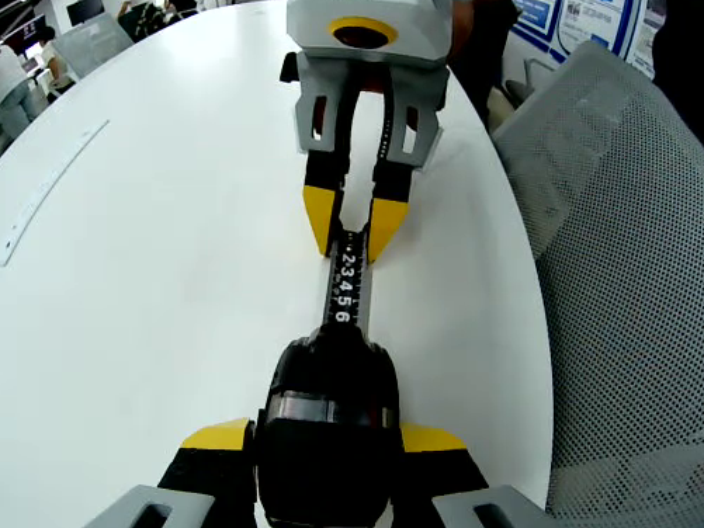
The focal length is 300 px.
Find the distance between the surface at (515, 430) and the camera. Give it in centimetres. Approximately 14.6 cm.
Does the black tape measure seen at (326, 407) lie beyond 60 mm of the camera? yes
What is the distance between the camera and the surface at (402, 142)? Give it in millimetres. I'd say 160 mm.
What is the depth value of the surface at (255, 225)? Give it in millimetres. Estimated at 220 mm.
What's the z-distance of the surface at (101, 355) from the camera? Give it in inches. It's 6.0 in away.
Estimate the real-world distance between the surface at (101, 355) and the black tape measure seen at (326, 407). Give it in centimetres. approx 19.2 cm
